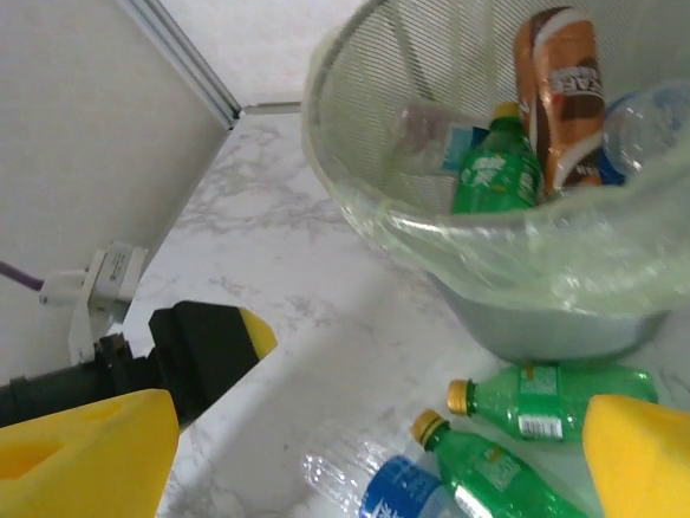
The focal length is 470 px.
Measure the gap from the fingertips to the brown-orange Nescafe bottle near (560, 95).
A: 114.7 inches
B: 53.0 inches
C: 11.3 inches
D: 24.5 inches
C
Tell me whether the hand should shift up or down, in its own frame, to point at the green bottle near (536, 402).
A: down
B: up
A
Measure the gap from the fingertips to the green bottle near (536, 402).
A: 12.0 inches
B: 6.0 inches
A
